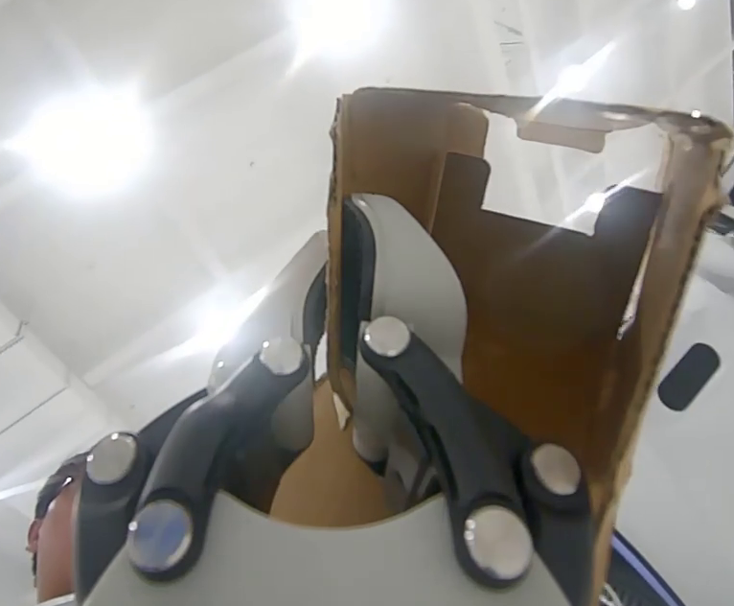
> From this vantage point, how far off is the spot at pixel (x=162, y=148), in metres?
The spot at pixel (x=162, y=148) sits about 4.2 metres away.
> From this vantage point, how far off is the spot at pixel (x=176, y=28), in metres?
The spot at pixel (x=176, y=28) sits about 3.8 metres away.
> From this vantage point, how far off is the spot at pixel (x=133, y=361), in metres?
The spot at pixel (x=133, y=361) sits about 5.3 metres away.
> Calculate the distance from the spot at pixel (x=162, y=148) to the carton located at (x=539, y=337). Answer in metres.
approx 4.8 metres
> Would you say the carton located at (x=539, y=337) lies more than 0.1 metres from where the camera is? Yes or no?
yes
